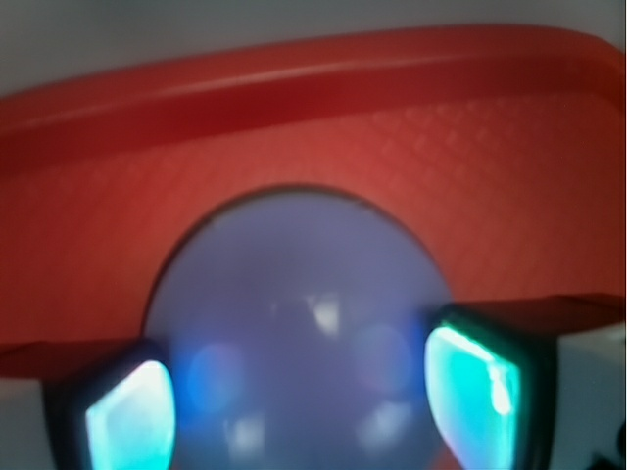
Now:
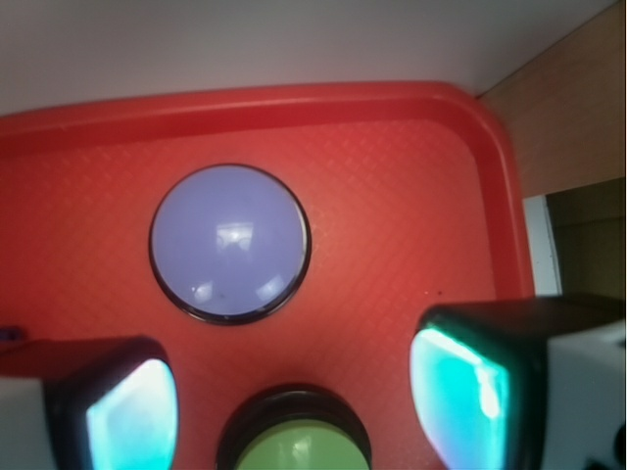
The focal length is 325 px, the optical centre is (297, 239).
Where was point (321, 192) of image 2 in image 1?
[458, 221]
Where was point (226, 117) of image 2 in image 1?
[278, 93]
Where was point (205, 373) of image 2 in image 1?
out of view
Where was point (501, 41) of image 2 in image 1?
out of view
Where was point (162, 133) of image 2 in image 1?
[158, 134]
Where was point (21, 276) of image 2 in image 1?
out of view
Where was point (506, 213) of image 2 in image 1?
out of view
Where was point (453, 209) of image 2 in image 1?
out of view
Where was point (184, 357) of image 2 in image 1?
out of view
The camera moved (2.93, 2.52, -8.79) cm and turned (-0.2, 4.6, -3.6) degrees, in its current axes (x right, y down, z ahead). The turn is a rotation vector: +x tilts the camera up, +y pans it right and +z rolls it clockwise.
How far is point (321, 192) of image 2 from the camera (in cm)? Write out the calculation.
Match in image 1: (458, 221)
Lens distortion: small
Without the rotation = (458, 221) rotated by (0.2, -4.6, 3.6) degrees = (428, 230)
Parallax in x = 428 - 321 = 107 px
Pixels from centre = 428 - 297 = 131 px
Depth = (focal length · move right - pixels from centre · move ahead) / parallax = (325 · 2.93 - 131 · (-8.79)) / 107 = (952.25 - (-1151.49)) / 107 = 2103.74 / 107 = 19.7 cm
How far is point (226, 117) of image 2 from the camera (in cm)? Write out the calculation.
Match in image 1: (278, 93)
Lens distortion: small
Without the rotation = (278, 93) rotated by (0.2, -4.6, 3.6) degrees = (261, 89)
Parallax in x = 261 - 226 = 35 px
Pixels from centre = 261 - 297 = -36 px
Depth = (focal length · move right - pixels from centre · move ahead) / parallax = (325 · 2.93 - (-36) · (-8.79)) / 35 = (952.25 - 316.44) / 35 = 635.81 / 35 = 18.2 cm
